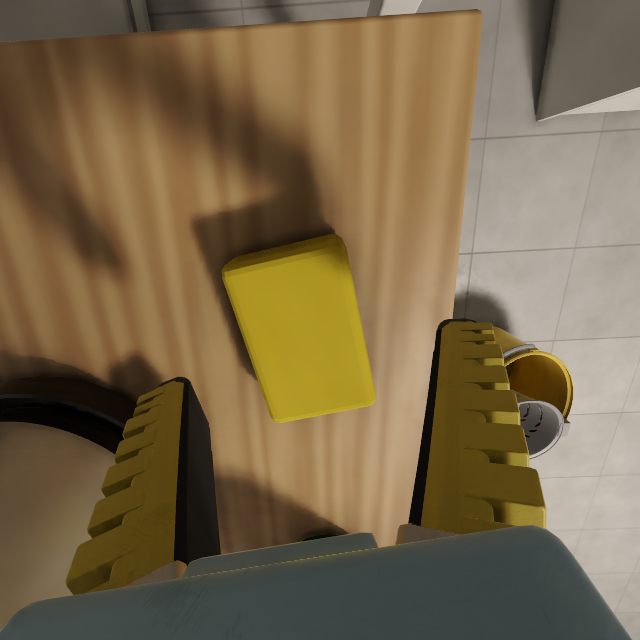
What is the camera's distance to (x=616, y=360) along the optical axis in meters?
1.202

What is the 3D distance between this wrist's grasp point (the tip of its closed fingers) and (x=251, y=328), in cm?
5.2

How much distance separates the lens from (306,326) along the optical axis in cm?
17.1

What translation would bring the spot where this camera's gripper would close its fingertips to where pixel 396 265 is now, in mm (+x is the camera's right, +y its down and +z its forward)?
(46, -57, 51)

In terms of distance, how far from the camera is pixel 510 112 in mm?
918

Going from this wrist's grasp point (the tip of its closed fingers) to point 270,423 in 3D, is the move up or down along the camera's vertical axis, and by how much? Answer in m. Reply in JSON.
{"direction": "down", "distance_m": 0.048}

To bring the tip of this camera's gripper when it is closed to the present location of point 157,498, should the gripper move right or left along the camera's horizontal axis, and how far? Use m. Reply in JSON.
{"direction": "left", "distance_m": 0.036}

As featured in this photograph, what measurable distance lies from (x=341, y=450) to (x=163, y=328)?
149mm

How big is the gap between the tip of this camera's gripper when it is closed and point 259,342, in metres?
0.049

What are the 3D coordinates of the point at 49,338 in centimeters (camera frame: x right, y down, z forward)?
(-17.2, 1.2, 20.7)

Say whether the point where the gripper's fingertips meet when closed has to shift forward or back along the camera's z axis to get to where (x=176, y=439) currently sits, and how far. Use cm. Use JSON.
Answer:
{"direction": "back", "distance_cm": 3.9}

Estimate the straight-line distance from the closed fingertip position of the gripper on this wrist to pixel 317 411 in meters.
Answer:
0.060

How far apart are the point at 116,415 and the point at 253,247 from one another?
0.137 m

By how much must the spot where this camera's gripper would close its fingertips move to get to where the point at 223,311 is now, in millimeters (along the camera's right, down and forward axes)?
(-58, -30, 62)

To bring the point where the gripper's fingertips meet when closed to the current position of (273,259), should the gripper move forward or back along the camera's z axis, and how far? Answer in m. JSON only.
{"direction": "forward", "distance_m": 0.021}

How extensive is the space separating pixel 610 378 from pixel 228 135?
1.591 meters

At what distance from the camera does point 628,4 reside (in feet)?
2.088

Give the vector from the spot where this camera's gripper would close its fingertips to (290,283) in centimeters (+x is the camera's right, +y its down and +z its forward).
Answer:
(-1.3, -4.3, 2.5)

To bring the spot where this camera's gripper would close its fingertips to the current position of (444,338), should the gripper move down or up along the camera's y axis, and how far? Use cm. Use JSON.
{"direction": "up", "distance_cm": 1.9}

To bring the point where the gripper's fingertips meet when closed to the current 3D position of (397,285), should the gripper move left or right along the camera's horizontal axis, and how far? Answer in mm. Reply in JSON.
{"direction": "right", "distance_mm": 48}
